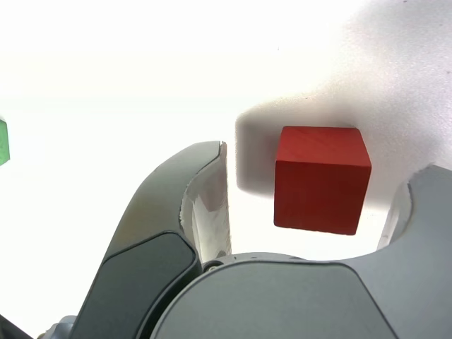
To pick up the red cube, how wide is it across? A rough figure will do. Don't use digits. Four centimetres
